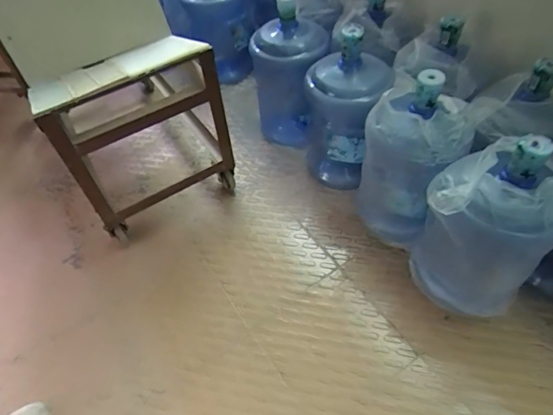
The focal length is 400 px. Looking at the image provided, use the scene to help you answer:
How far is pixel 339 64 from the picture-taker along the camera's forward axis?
1.140m

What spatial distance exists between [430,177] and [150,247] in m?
0.857

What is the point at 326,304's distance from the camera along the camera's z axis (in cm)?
109.5

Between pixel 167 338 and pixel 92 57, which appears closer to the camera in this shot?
pixel 167 338

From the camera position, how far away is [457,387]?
3.130 feet

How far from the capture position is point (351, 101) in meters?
1.077

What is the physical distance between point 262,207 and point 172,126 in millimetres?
627

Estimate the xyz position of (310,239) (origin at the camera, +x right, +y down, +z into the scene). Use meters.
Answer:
(0.104, 0.098, 1.243)

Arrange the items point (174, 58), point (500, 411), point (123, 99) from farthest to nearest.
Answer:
point (123, 99) → point (174, 58) → point (500, 411)

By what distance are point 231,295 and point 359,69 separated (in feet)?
2.421

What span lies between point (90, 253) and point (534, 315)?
130.9 centimetres

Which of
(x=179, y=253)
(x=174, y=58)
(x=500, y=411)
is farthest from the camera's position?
(x=179, y=253)

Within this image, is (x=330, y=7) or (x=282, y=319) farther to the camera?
(x=330, y=7)

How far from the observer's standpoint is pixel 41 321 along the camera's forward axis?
117.4 cm

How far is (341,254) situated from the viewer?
1203mm

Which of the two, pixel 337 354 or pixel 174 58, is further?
pixel 174 58

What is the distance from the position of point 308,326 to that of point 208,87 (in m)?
0.680

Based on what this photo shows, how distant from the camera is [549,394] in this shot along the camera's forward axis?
0.939 meters

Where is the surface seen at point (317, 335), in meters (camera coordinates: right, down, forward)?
(0.108, 0.336, 1.048)

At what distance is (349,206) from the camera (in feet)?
4.169

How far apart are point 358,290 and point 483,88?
2.202 ft

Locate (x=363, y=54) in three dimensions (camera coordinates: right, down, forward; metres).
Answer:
(0.262, -0.460, 1.206)

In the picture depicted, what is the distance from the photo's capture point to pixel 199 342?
41.56 inches
